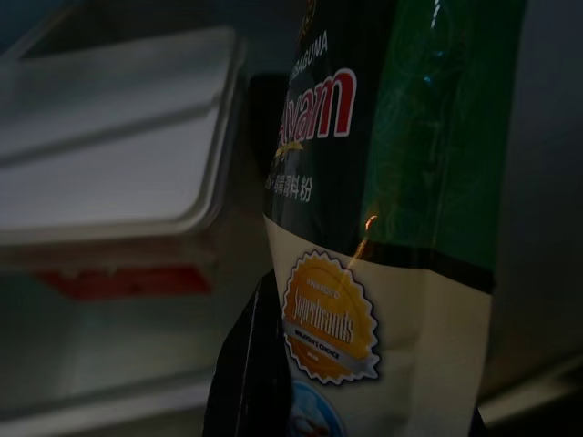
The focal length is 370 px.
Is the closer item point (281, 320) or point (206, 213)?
point (281, 320)

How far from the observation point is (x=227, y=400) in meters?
0.07

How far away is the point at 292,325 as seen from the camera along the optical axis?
0.219 ft

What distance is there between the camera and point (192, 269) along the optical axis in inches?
8.77

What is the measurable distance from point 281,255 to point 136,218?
10.1cm

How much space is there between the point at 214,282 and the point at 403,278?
0.21 meters

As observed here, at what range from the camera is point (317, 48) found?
7.1 centimetres

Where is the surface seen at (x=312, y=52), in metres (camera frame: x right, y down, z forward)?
(0.004, -0.033, 0.073)

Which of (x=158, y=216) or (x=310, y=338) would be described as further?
(x=158, y=216)

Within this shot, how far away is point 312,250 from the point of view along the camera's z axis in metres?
0.06

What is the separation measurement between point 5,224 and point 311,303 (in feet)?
0.54

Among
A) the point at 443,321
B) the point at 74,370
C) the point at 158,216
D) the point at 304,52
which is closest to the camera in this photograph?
the point at 443,321

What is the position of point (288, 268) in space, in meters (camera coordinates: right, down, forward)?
(-0.001, 0.010, 0.070)

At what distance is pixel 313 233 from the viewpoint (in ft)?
0.21

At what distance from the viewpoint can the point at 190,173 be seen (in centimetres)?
16.2

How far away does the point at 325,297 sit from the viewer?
61 mm

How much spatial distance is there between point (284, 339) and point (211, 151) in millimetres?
121
